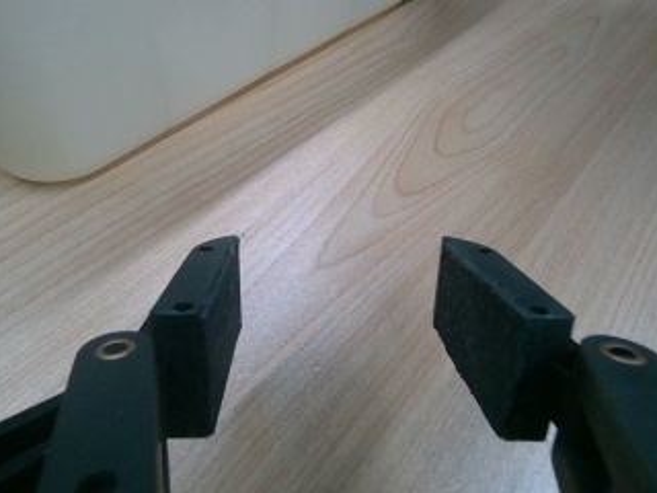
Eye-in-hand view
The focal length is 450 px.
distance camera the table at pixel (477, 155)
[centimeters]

18 centimeters.

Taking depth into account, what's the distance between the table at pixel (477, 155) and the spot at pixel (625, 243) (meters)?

0.06 meters.

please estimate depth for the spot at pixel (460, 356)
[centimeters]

9 centimeters.

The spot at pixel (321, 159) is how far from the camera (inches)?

7 inches.

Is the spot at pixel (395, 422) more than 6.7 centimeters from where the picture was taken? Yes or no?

Yes.

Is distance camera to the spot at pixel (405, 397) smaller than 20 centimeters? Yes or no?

Yes.

